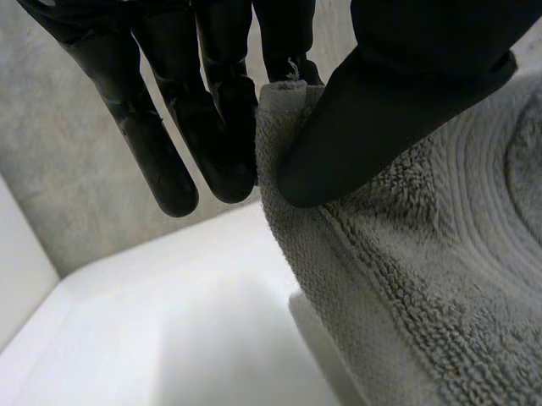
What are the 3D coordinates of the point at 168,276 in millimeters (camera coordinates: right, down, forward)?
(-138, 94, 440)

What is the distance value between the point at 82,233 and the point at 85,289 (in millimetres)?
119

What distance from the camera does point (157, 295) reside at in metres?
0.40

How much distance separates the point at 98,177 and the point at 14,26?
9.06 inches

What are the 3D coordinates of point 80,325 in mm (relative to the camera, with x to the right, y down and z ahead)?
(-221, 138, 381)

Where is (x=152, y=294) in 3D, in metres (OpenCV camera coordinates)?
(-0.147, 0.109, 0.406)

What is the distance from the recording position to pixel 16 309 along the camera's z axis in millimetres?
416

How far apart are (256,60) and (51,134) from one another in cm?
33.9

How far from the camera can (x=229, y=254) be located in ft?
1.51

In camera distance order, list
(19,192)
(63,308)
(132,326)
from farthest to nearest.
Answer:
(19,192)
(63,308)
(132,326)

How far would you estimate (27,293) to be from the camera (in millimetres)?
446

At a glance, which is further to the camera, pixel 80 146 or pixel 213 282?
pixel 80 146

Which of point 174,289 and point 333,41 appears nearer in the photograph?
point 174,289

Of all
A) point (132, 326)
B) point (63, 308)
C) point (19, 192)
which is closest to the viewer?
point (132, 326)

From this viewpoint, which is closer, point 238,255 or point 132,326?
point 132,326

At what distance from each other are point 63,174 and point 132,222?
12.8 centimetres

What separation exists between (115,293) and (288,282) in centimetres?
23.1

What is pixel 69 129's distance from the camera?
505 mm

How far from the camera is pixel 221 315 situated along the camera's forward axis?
1.136ft

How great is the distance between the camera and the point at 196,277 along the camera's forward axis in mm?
426

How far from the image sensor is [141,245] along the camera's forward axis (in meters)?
0.56

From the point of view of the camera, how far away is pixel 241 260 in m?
0.44

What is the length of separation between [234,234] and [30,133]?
34.2cm
